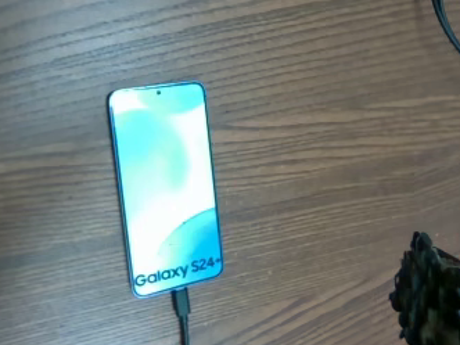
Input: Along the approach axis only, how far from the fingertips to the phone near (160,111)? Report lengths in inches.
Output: 9.1 inches.
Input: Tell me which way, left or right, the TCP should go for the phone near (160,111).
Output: Left.
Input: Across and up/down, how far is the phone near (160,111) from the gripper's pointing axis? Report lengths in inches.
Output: Left 1.0 inches, then down 3.2 inches.
